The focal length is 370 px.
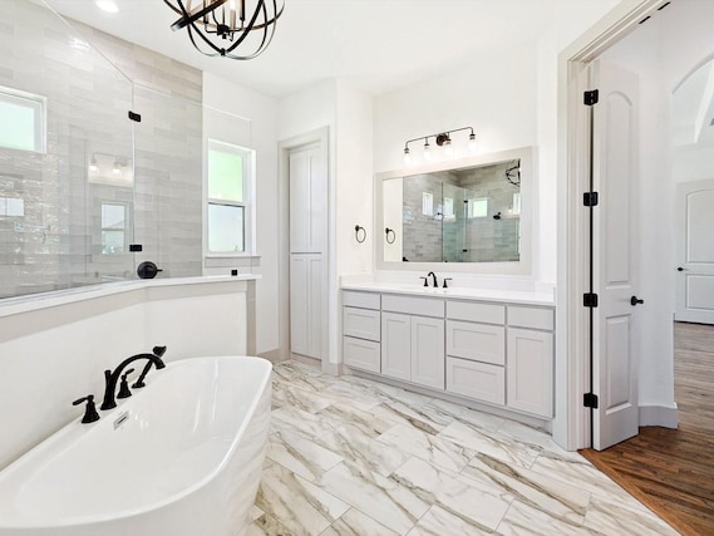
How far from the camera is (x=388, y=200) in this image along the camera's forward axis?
4.05 metres

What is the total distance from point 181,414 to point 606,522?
2.18m

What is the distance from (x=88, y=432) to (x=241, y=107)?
134 inches

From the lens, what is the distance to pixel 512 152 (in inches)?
125

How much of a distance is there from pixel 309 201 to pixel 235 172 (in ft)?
2.69

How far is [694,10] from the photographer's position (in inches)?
94.4

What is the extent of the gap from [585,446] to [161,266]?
325cm

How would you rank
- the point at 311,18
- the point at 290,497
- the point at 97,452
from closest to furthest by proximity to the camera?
the point at 97,452 < the point at 290,497 < the point at 311,18

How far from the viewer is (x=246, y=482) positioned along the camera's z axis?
142 centimetres

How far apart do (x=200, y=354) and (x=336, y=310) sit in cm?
148

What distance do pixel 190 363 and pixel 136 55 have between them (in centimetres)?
269

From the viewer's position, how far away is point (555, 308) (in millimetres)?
2415

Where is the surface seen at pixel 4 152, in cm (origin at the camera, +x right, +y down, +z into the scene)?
(-162, -53, 166)

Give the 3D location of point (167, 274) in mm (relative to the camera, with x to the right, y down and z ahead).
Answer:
(-1524, 50, 2928)

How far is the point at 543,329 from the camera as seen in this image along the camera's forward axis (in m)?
2.49

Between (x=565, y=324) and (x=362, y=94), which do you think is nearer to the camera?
(x=565, y=324)

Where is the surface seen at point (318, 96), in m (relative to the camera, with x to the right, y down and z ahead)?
(-0.41, -1.82, 3.87)

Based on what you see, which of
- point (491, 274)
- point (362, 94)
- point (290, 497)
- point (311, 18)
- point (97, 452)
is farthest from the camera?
point (362, 94)

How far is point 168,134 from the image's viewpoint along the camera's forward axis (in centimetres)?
308

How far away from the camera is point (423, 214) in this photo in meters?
3.84

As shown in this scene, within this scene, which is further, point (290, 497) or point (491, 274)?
point (491, 274)

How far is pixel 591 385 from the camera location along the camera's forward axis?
2.33 m

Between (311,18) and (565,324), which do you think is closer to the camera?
(565,324)
